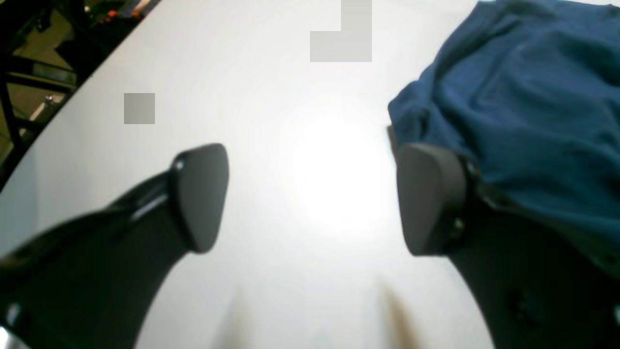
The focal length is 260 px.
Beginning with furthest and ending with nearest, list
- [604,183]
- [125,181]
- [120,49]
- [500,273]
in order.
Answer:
[120,49]
[125,181]
[604,183]
[500,273]

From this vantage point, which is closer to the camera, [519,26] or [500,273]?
[500,273]

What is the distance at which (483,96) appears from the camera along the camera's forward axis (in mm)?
214

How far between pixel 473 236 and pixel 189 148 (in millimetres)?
229

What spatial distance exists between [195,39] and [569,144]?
380mm

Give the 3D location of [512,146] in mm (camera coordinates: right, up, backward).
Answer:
(138, 22, -183)

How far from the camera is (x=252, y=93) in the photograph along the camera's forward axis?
257mm

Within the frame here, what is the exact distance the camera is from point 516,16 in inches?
9.89

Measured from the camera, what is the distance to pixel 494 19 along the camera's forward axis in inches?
9.76

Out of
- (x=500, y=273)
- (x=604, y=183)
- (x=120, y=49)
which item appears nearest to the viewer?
(x=500, y=273)

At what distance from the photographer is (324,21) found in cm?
30.0

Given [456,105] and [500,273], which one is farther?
[456,105]

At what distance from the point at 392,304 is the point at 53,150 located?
0.339 m

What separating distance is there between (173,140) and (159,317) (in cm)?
14.8

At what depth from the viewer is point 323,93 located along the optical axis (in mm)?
243

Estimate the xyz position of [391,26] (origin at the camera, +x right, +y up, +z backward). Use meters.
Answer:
(0.080, 0.159, -0.277)

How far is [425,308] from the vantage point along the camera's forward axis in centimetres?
14.7

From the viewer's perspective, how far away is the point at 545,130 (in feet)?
0.612

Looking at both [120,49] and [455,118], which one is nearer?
[455,118]

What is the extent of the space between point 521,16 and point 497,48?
56mm

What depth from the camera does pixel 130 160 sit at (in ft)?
0.776

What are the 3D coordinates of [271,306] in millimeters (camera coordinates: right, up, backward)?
(-26, -78, -160)
